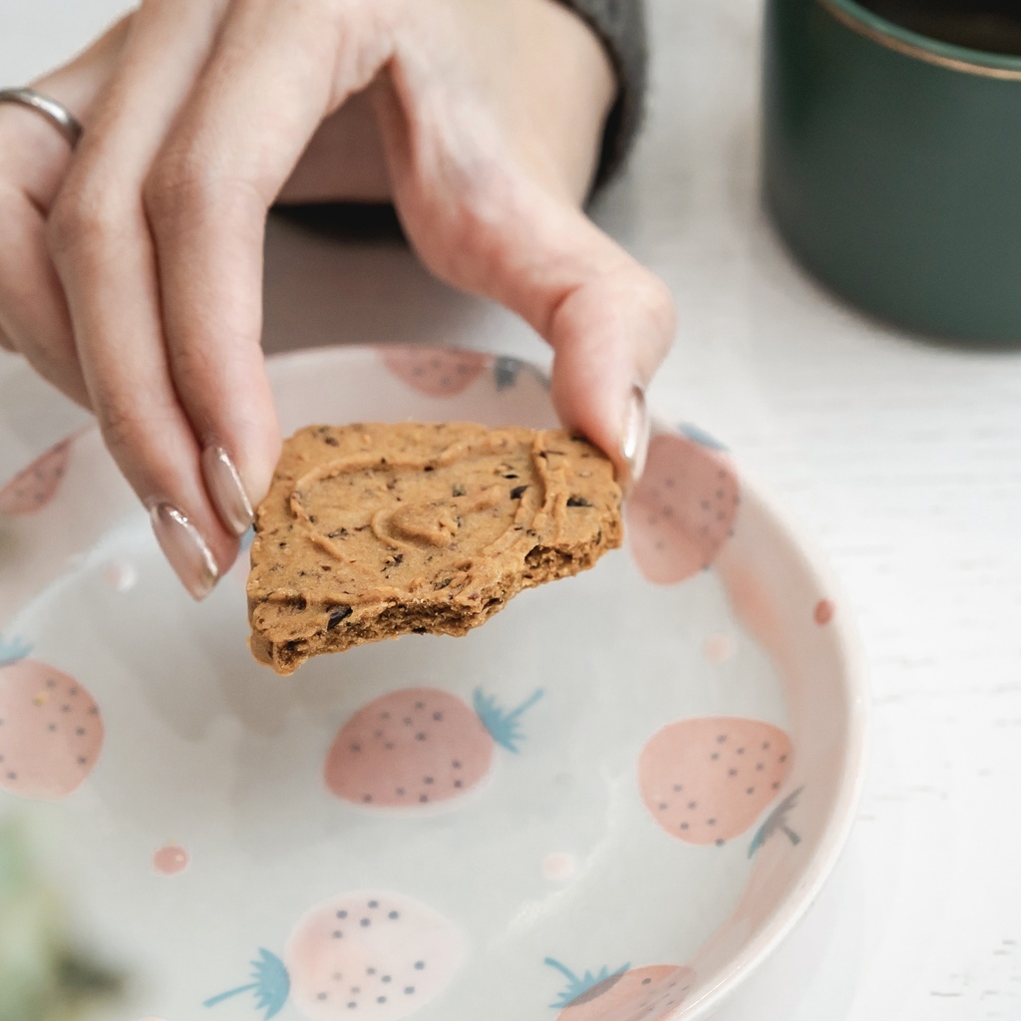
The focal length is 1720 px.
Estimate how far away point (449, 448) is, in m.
0.288
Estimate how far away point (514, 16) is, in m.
0.342
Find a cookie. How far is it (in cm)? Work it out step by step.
Position in the image: (417, 529)
Edges: (248, 579), (612, 478)
Apparent span = √((612 − 248)² + (579 − 478)²) = 378 px
Real span ≈ 6.0 cm
Depth = focal length × real span / apparent span = 1720 × 6.0 / 378 = 27.3 cm
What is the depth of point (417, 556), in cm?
26.7
